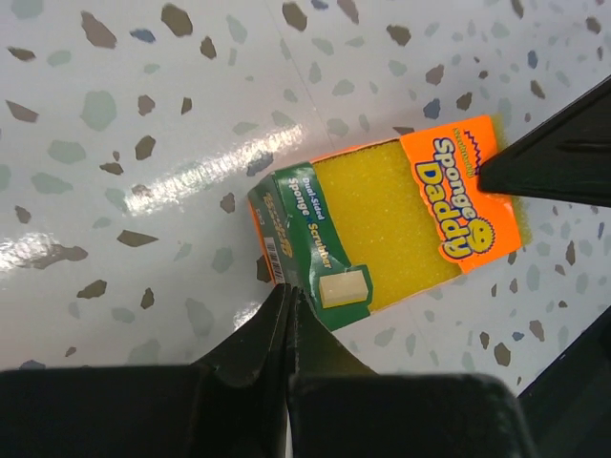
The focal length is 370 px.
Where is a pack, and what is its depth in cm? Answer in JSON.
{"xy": [382, 229], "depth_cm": 16.0}
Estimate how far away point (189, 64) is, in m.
0.20
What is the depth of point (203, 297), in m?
0.20
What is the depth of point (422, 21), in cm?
26.5
